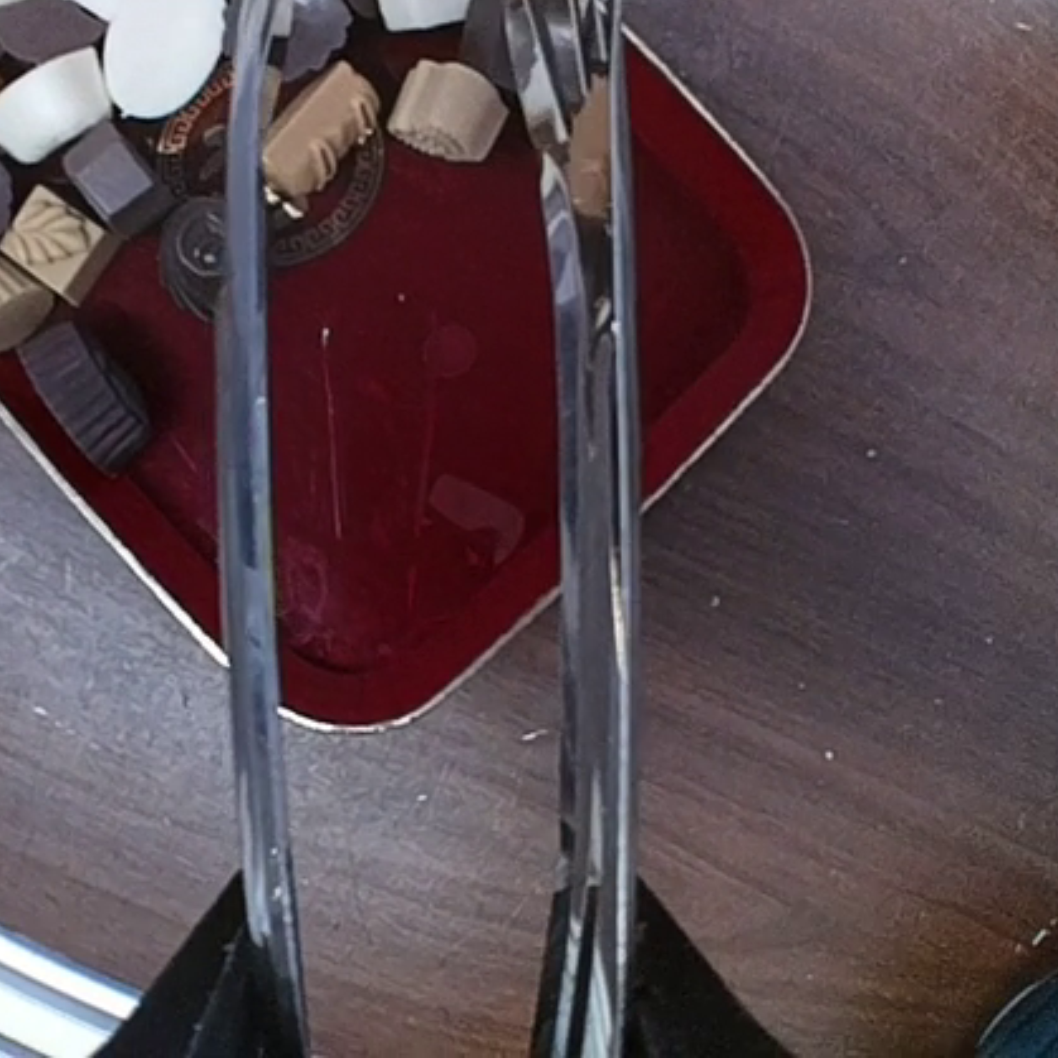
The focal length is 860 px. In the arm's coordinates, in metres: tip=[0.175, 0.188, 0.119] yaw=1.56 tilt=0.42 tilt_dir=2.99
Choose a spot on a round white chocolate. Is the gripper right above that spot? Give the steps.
Round white chocolate: at (165, 41)
Spot straight below the gripper: (409, 694)
Error right in the image: about -0.054 m
Error up in the image: about 0.151 m
Image right, in the arm's axes = (cos(yaw), sin(yaw)) = (cos(1.56), sin(1.56)) = (0.011, 1.000)
Image up, in the arm's axes = (-sin(yaw), cos(yaw)) = (-1.000, 0.011)
Move = error right * image right + error up * image up = -0.054 * (0.011, 1.000) + 0.151 * (-1.000, 0.011) = (-0.152, -0.052) m
Target = tip + move = (0.175, 0.188) + (-0.152, -0.052) = (0.023, 0.136) m
Distance to move = sqrt((-0.152)^2 + (-0.052)^2) = 0.161 m
Lined up (within 0.02 m)? 0.161 >= 0.02, so no
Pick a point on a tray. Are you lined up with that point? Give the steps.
Tray: at (412, 349)
Spot straight below the gripper: (409, 694)
Error right in the image: about 0.003 m
Error up in the image: about 0.078 m
Image right, in the arm's axes = (cos(yaw), sin(yaw)) = (cos(1.56), sin(1.56)) = (0.011, 1.000)
Image up, in the arm's axes = (-sin(yaw), cos(yaw)) = (-1.000, 0.011)
Move = error right * image right + error up * image up = 0.003 * (0.011, 1.000) + 0.078 * (-1.000, 0.011) = (-0.078, 0.004) m
Target = tip + move = (0.175, 0.188) + (-0.078, 0.004) = (0.097, 0.192) m
Distance to move = sqrt((-0.078)^2 + 0.004^2) = 0.078 m
Lined up (within 0.02 m)? 0.078 >= 0.02, so no
